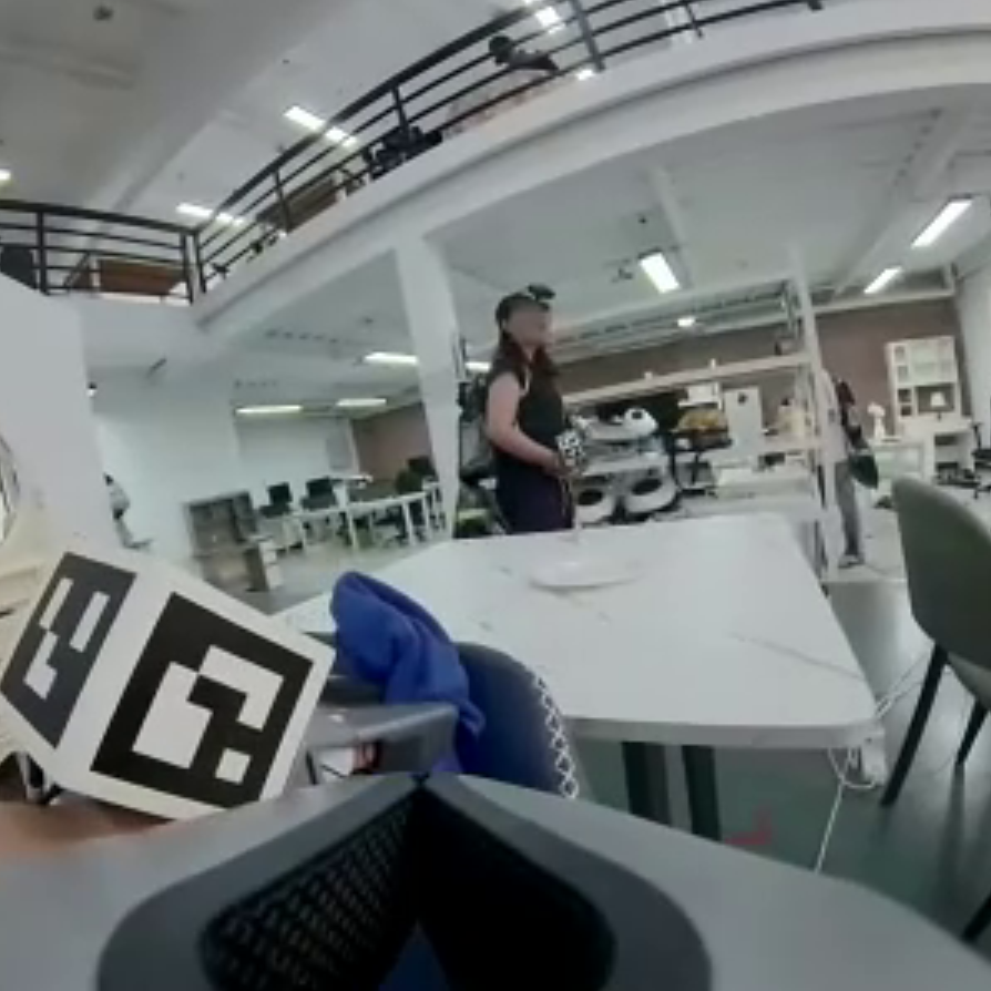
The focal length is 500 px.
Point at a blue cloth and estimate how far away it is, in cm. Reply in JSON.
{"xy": [390, 643], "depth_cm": 27.2}
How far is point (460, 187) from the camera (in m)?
2.621
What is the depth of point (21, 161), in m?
4.210
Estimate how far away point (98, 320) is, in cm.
356.5
